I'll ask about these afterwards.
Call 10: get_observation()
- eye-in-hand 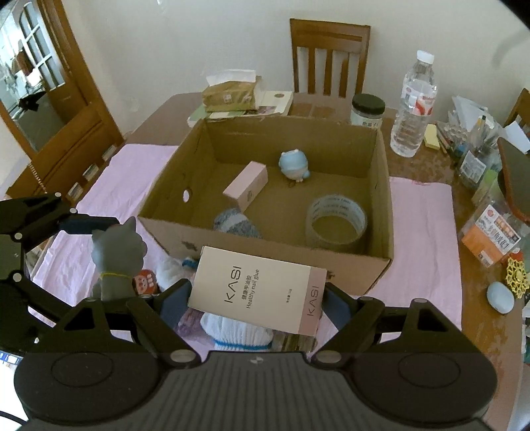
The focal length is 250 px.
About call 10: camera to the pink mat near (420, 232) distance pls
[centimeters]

32.4

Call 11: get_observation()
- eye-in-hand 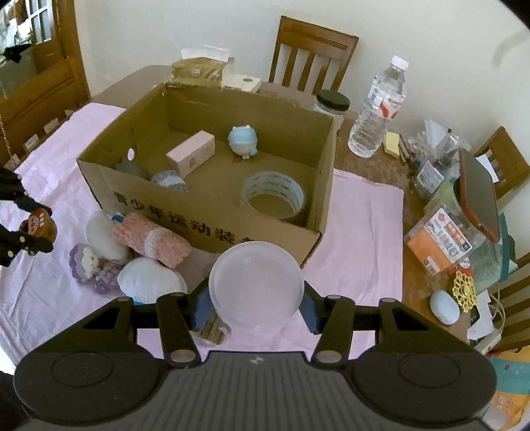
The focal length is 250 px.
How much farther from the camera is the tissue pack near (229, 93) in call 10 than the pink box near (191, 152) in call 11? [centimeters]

16.0

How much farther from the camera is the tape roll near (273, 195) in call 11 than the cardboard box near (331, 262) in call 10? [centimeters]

12.8

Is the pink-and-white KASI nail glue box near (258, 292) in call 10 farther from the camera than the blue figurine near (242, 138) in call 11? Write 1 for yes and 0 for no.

0

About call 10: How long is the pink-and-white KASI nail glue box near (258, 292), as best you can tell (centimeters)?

7.1

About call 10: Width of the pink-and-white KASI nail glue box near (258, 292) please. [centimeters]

3.7

